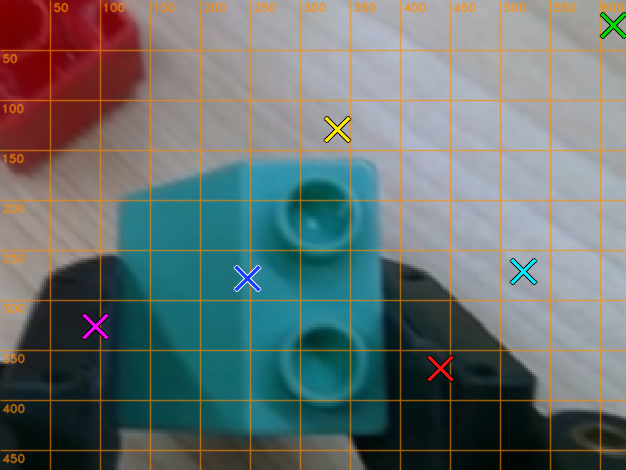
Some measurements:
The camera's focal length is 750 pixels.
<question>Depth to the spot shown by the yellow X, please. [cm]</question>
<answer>I'd say 14.8 cm.</answer>
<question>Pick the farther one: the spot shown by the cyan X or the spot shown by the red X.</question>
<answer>The spot shown by the cyan X, by depth.</answer>
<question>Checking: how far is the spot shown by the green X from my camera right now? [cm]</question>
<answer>The camera is 16.1 cm from the spot shown by the green X.</answer>
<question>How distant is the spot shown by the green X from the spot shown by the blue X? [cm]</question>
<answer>Close to 11.7 cm.</answer>
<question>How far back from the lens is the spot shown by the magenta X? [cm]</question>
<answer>Estimated at 7.8 cm.</answer>
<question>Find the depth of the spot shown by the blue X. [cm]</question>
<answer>Around 7.4 cm.</answer>
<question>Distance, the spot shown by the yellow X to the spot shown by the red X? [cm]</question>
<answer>approx 8.1 cm</answer>
